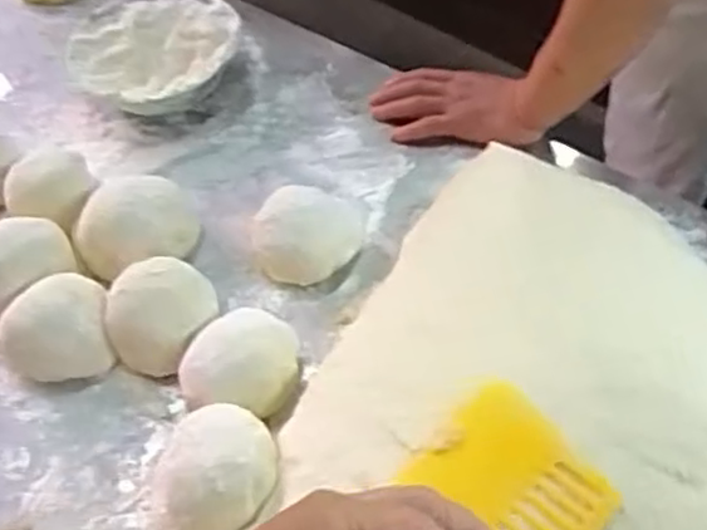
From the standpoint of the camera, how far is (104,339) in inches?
27.35

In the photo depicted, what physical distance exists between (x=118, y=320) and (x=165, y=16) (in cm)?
39.4

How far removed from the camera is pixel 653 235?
713 millimetres

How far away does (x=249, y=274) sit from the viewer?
763mm

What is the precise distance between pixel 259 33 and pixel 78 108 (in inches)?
8.95

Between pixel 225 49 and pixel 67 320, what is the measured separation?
34.8 cm

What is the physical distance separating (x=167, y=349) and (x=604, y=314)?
347 mm

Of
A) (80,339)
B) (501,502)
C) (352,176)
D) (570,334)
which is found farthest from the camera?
(352,176)

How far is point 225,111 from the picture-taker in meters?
0.900

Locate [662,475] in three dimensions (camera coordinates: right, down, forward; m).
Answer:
(0.208, 0.142, 0.569)

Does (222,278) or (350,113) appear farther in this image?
(350,113)

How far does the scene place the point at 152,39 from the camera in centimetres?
92.0

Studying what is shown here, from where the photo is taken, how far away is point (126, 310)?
68.6 centimetres

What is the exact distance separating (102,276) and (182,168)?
0.164 meters

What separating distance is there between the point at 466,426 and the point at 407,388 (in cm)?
6.8

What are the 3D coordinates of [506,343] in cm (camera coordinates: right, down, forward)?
(11.5, 5.9, 63.0)

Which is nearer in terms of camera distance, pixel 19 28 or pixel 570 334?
pixel 570 334

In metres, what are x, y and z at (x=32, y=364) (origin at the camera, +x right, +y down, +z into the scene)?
(-0.264, 0.082, 0.685)

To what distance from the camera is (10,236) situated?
0.725 metres

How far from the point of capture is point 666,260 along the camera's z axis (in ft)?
2.273

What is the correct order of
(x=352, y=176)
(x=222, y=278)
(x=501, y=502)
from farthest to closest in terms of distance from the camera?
(x=352, y=176) → (x=222, y=278) → (x=501, y=502)

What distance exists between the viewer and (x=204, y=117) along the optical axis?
899 mm

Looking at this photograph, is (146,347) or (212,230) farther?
(212,230)
